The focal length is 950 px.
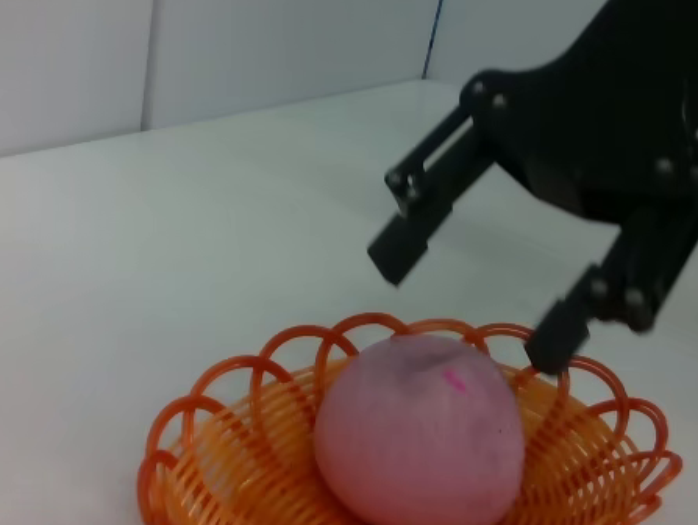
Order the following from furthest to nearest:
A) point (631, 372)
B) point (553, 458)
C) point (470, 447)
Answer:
point (631, 372), point (553, 458), point (470, 447)

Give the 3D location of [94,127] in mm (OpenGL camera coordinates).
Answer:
(-152, 81, -564)

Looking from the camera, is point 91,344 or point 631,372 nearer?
point 91,344

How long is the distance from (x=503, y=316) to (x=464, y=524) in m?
0.186

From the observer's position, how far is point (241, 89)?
0.664 meters

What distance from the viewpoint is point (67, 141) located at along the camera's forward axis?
1.810ft

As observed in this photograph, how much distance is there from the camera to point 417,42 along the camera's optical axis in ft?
2.771

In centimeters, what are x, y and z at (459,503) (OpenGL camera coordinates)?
(3.0, -6.6, -26.2)

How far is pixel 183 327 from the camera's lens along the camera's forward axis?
1.252ft

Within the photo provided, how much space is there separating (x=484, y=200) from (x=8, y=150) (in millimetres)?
283

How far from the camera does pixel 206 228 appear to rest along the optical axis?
479mm

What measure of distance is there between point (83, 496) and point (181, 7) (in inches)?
14.90

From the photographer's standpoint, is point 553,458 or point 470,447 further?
point 553,458

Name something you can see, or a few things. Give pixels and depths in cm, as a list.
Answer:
- peach (417,438): 26.2 cm
- basket (206,497): 25.9 cm

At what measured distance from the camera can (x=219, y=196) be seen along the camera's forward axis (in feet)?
1.716

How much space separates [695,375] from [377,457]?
0.687 feet

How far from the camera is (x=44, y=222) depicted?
0.454 m

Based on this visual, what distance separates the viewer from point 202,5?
0.596 metres
